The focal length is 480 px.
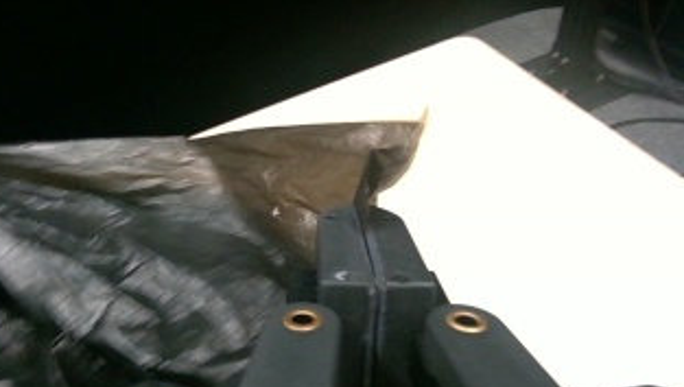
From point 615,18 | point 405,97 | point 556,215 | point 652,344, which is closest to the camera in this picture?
point 652,344

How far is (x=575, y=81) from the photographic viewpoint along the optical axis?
58.23 inches

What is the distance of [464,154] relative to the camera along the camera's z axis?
17.59 inches

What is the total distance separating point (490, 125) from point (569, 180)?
0.091 metres

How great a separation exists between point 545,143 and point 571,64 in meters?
1.148

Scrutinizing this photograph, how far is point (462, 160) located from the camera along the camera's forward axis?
441mm

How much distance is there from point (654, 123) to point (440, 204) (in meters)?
1.309

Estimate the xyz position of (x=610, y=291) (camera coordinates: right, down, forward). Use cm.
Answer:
(18.6, 6.9, 34.1)

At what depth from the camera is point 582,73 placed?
1.470 m

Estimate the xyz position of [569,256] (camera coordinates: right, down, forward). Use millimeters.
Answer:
(168, 47, 363)

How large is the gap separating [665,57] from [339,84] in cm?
123.9

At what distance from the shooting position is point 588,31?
4.530 feet

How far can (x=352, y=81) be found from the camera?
54.1 cm

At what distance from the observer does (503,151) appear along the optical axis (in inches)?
17.45

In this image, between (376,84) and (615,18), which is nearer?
(376,84)

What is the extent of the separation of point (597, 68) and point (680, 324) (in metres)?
1.358

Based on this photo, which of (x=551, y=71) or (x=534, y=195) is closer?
(x=534, y=195)

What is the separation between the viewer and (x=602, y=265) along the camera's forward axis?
355mm

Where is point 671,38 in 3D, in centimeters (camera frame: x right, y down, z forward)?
(87.1, -41.0, 133.1)

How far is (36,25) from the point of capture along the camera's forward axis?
90.4 centimetres

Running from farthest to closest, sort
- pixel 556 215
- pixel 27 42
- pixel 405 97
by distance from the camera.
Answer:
pixel 27 42, pixel 405 97, pixel 556 215

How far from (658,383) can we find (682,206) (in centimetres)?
15.4

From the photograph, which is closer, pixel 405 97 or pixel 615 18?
pixel 405 97
